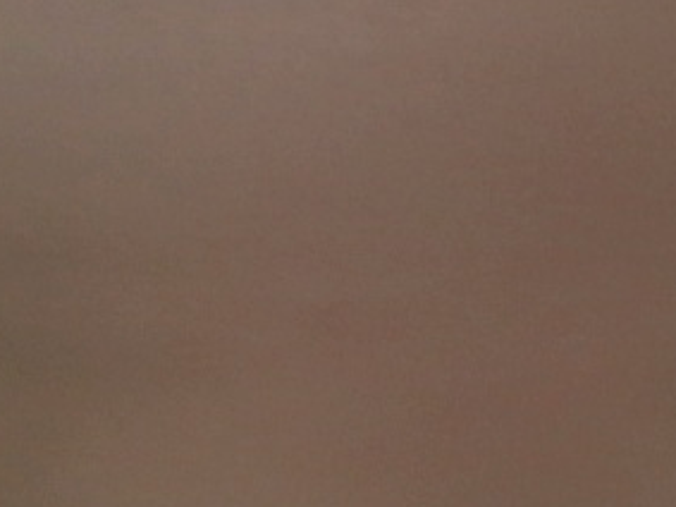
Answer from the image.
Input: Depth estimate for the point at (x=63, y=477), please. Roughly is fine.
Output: It's roughly 79 cm from the lens.
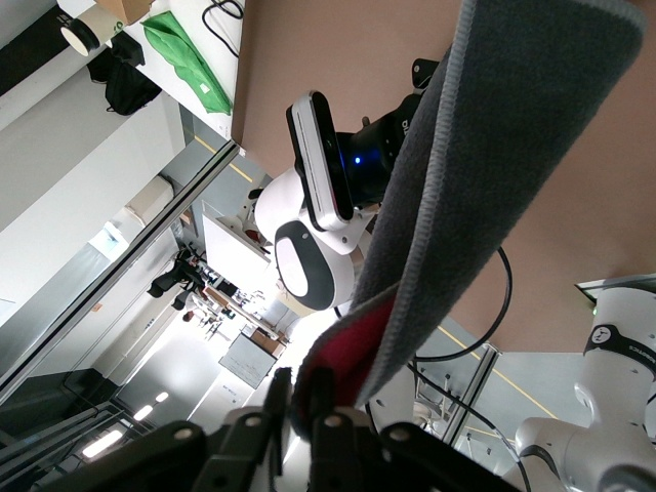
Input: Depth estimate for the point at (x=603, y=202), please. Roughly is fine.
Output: It's roughly 67 cm from the lens.
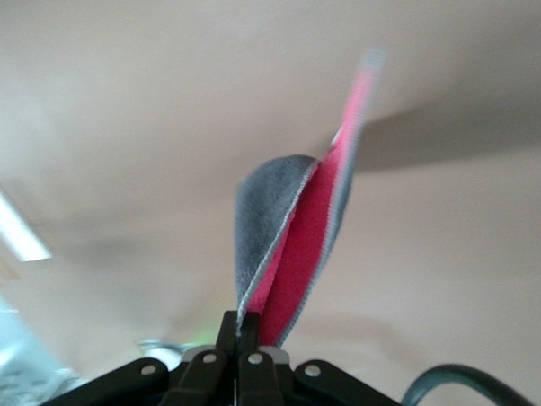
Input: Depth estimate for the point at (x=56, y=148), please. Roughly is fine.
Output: It's roughly 69 cm from the lens.
